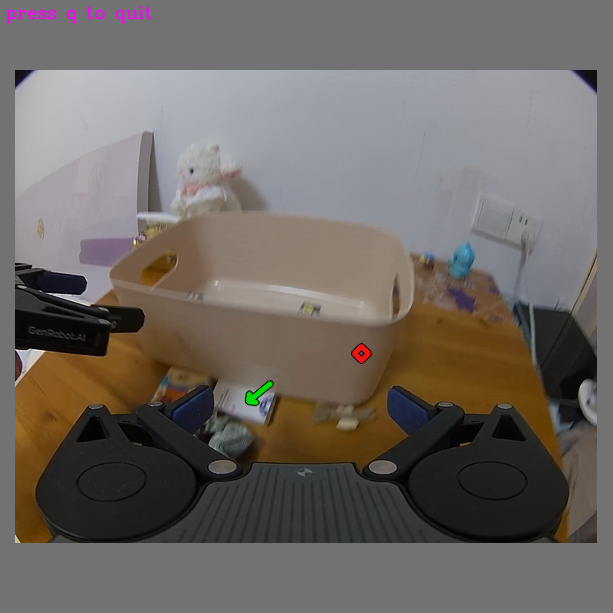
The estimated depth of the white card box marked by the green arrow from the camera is 245 millimeters.
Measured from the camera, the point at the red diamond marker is 192 millimeters away.
